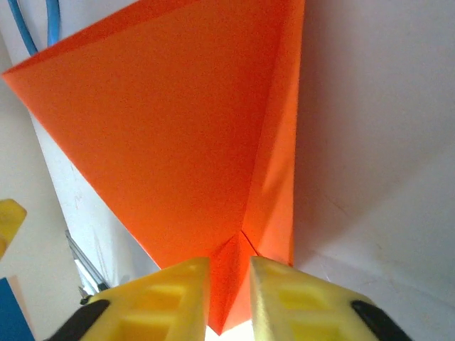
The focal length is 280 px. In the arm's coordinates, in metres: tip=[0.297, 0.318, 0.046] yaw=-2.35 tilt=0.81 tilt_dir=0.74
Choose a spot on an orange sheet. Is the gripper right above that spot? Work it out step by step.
Orange sheet: at (168, 101)
Spot straight below the gripper: (270, 242)
Gap right in the picture ≈ -0.019 m
Gap up in the picture ≈ 0.054 m
Picture right, in the arm's axes = (cos(yaw), sin(yaw)) = (cos(-2.35), sin(-2.35)) = (-0.703, -0.711)
Picture up, in the arm's axes = (-sin(yaw), cos(yaw)) = (0.711, -0.703)
Move = gap right × picture right + gap up × picture up = -0.019 × (-0.703, -0.711) + 0.054 × (0.711, -0.703) = (0.052, -0.024) m
Target = tip + move = (0.297, 0.318) + (0.052, -0.024) = (0.349, 0.294) m
Distance to move = √(0.052² + (-0.024)²) = 0.057 m
Lined up (within 0.02 m)? 0.057 ≥ 0.02, so no
